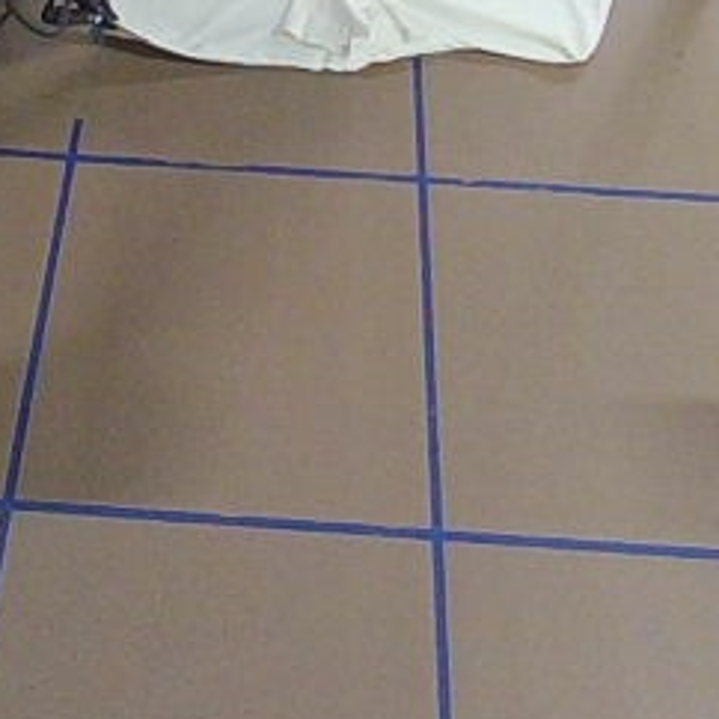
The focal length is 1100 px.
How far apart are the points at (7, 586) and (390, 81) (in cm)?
71.1
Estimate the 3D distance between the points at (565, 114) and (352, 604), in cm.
63.3
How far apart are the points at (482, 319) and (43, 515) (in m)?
0.480
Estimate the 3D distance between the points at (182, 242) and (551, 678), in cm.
54.5
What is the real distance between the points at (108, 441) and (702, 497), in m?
0.561
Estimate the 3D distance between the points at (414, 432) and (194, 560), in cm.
24.4
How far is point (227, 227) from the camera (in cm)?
119.6
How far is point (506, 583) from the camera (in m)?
0.981
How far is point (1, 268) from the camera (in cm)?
116.5
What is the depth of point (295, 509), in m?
1.014
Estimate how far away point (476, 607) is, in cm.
96.5
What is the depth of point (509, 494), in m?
1.026
